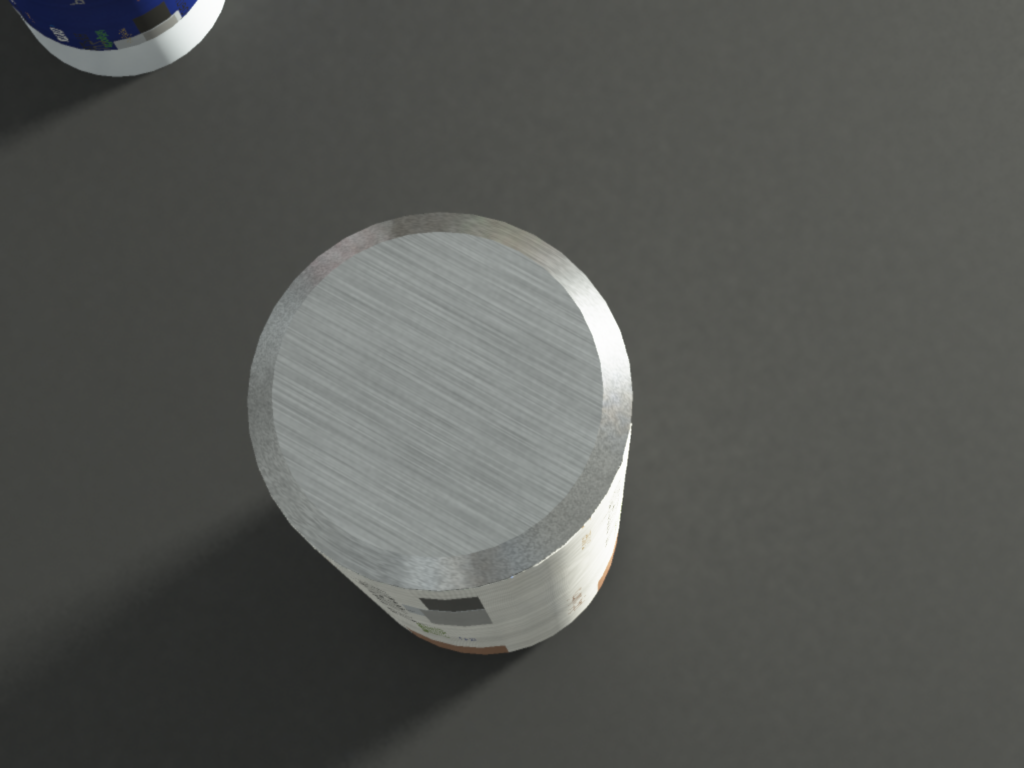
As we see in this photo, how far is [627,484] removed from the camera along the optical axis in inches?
15.52

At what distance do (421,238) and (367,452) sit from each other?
31mm

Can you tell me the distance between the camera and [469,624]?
0.31 meters

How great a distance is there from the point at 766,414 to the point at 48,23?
16.5cm

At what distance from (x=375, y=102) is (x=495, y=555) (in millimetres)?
177

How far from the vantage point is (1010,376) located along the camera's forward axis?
0.40 m

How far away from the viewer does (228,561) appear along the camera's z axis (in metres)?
0.39

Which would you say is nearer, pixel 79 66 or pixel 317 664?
pixel 317 664

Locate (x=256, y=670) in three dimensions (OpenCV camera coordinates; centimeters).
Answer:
(-5.1, 5.7, 38.9)

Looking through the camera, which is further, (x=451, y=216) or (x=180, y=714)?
(x=180, y=714)

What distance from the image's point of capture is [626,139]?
409 mm

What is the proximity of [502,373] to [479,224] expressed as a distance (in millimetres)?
22

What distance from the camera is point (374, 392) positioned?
0.26 m

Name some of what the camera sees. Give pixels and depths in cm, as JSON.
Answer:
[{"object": "can", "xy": [449, 426], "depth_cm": 26.1}]

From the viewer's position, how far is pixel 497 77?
413 mm

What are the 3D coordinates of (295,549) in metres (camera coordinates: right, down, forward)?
(-0.044, 0.034, 0.394)

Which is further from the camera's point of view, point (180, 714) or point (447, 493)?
point (180, 714)

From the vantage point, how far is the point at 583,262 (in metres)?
0.40
